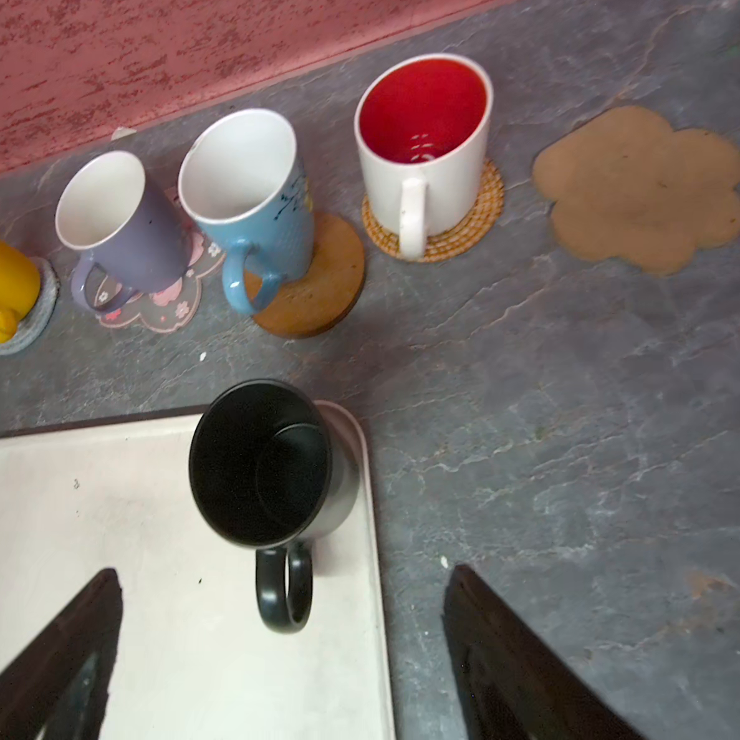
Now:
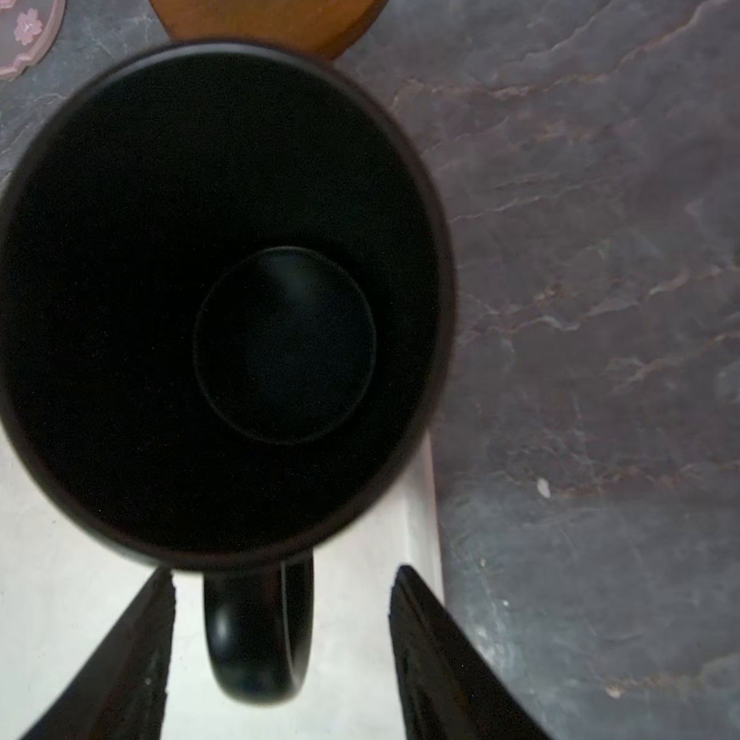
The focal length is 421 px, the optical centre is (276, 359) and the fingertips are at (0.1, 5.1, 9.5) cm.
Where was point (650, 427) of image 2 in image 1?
[499, 528]
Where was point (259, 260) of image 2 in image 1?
[287, 432]
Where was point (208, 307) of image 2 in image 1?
[261, 455]
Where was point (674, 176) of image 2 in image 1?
[502, 391]
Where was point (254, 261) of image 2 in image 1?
[284, 432]
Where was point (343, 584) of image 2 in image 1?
[333, 616]
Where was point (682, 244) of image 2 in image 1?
[508, 427]
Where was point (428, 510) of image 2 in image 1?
[375, 569]
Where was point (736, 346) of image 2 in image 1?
[541, 483]
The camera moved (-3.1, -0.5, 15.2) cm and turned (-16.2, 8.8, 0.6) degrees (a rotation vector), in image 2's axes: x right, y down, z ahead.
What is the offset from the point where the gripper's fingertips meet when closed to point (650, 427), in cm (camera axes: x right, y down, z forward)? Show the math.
Same point in image 1: (499, 528)
Lens distortion: small
Without the rotation = (499, 528) rotated by (16.2, -8.8, -0.6) degrees = (411, 393)
Parallax in x = 411 - 650 = -239 px
Pixels from centre = 411 - 276 = 135 px
Depth = (focal length × move right - pixels from centre × move ahead) / parallax = (421 × (-3.1) - 135 × 15.2) / (-239) = (-1305.1 - 2052) / (-239) = -3357.1 / (-239) = 14.0 cm
Right of the camera ≈ 12.5 cm
Down from the camera ≈ 2.1 cm
Offset = (right, down, depth) - fingertips = (12.5, 2.1, 14.0) - (0.1, 5.1, 9.5) = (12.4, -3.0, 4.5) cm
Between the fingers? no
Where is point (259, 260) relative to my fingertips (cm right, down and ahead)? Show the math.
Same point in image 1: (287, 432)
Lens distortion: small, but non-square pixels can throw off triangulation
Estimated depth ≈ 15.9 cm
Right of the camera ≈ -0.6 cm
Down from the camera ≈ -3.5 cm
Offset = (right, down, depth) - fingertips = (-0.6, -3.5, 15.9) - (0.1, 5.1, 9.5) = (-0.7, -8.6, 6.4) cm
Between the fingers? no
